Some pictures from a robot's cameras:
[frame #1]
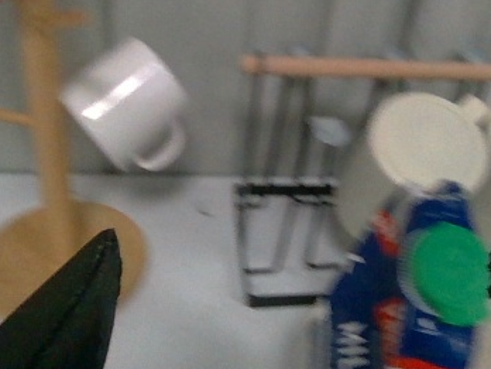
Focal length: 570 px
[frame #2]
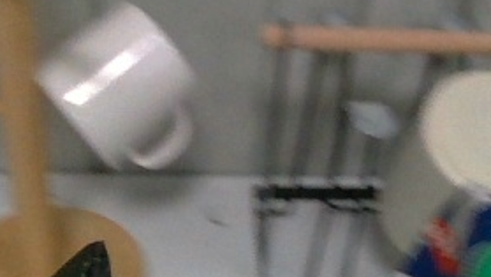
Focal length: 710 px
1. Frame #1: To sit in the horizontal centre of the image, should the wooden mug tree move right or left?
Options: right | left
right
